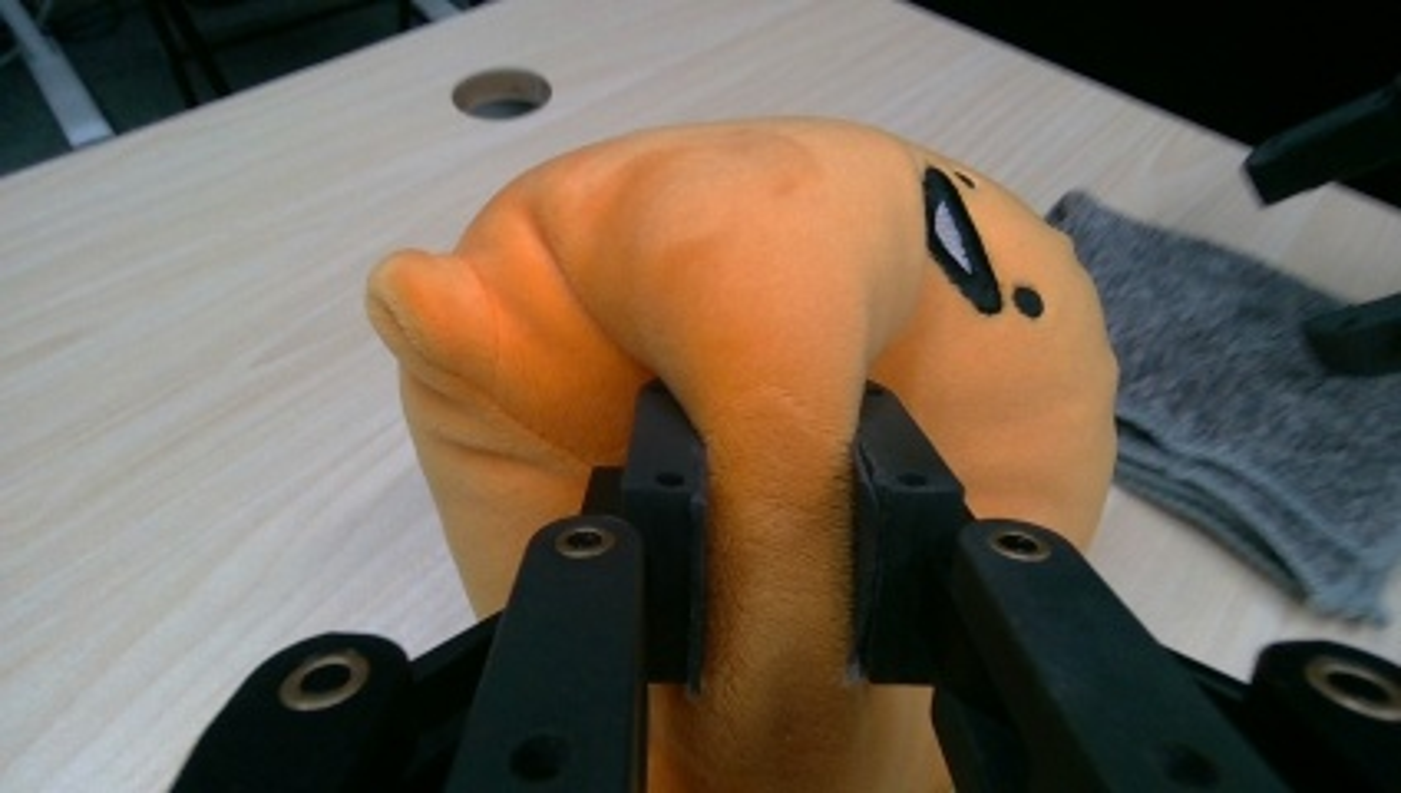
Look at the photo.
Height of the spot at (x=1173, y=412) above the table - 2cm
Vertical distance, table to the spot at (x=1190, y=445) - 2cm
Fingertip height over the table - 10cm
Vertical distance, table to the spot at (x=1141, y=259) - 3cm
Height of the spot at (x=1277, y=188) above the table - 5cm
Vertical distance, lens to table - 20cm
